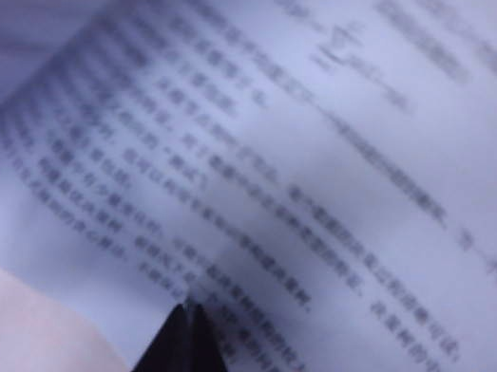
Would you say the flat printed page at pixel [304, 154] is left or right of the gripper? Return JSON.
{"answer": "right"}

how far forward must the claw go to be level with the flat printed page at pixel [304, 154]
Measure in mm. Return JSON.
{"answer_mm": 19}

